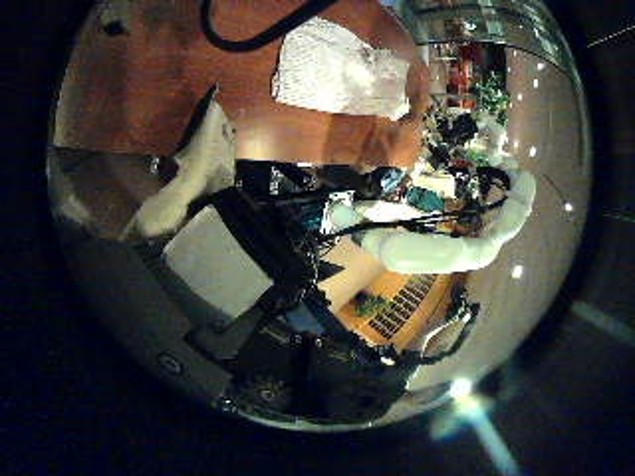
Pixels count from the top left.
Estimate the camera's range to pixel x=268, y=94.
around 0.260 m
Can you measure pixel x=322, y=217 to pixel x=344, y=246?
around 1.924 m
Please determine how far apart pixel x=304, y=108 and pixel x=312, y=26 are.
around 0.184 m
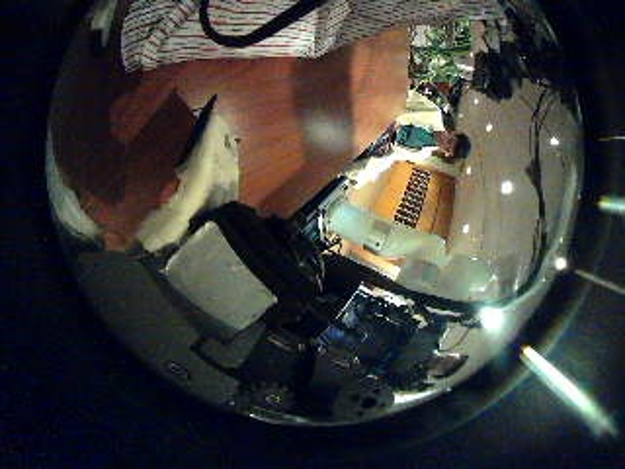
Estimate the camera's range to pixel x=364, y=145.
around 0.302 m
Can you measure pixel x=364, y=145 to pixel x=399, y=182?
around 5.991 m
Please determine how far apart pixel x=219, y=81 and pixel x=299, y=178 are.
around 0.124 m
